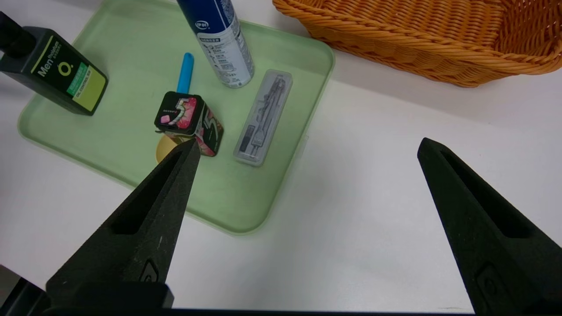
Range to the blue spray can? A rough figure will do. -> 27 centimetres
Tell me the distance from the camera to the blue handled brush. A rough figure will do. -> 38 centimetres
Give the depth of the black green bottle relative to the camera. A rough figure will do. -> 31 centimetres
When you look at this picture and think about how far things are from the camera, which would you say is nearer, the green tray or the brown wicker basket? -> the brown wicker basket
